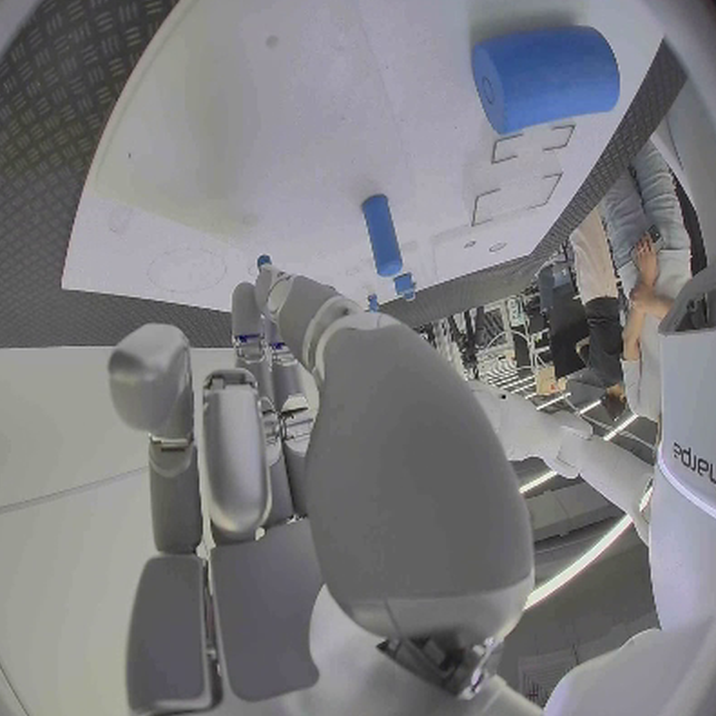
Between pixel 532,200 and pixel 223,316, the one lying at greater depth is pixel 223,316.
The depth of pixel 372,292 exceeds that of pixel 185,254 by 19 centimeters.
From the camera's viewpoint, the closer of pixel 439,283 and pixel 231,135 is pixel 231,135.
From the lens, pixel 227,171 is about 9 centimeters away.
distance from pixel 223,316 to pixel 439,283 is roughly 33 centimeters
